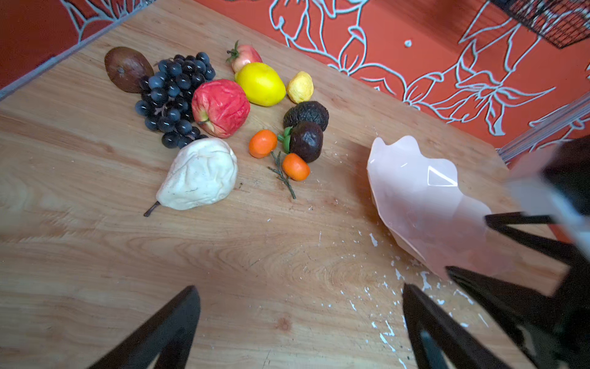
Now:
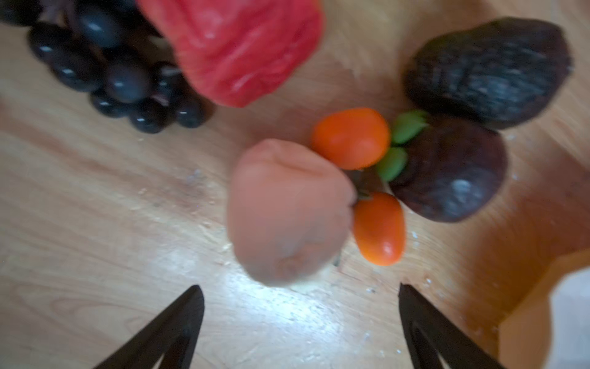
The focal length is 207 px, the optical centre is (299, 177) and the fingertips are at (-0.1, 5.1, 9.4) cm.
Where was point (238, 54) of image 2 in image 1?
[222, 114]
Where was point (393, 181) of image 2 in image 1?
[290, 147]
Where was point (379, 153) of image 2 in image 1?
[274, 142]
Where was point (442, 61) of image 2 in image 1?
[290, 114]
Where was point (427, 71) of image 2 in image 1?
[287, 118]
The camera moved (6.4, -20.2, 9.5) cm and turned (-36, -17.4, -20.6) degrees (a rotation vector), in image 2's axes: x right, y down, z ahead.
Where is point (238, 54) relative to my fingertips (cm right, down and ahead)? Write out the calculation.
Same point in image 1: (222, 114)
Lens distortion: small, but non-square pixels can throw off triangulation
Depth by eye ≈ 7.9 cm
Right of the camera ≈ -2.4 cm
Down from the camera ≈ -4.4 cm
From the fingertips = (right, down, depth) − fingertips = (-2.4, -4.4, 7.9) − (-0.1, 5.1, 9.4) = (-2.3, -9.5, -1.5) cm
Would closing now pinch that exact spot? no
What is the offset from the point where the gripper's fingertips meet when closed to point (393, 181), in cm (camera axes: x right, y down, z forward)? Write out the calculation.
Same point in image 1: (290, 147)
Lens distortion: small
Corrected for the turn = (290, 147) rotated by (36, 17.4, 20.6) degrees = (412, -16)
Parallax in y = -16 − 181 = -197 px
Pixels from centre = -16 − 177 = -193 px
Depth = (focal length × move down − pixels from centre × move ahead) / parallax = (207 × (-20.2) − (-193) × 9.5) / (-197) = (-4181.4 − (-1833.5)) / (-197) = -2347.9 / (-197) = 11.9 cm
Right of the camera = (x − centre x) × depth / focal length = (393 − 299) × 11.9 / 207 = 5.4 cm
Down from the camera = (y − centre y) × depth / focal length = (181 − 177) × 11.9 / 207 = 0.2 cm
From the fingertips = (right, down, depth) − fingertips = (5.4, 0.2, 11.9) − (-0.1, 5.1, 9.4) = (5.5, -4.9, 2.5) cm
Would closing now pinch that exact spot? no
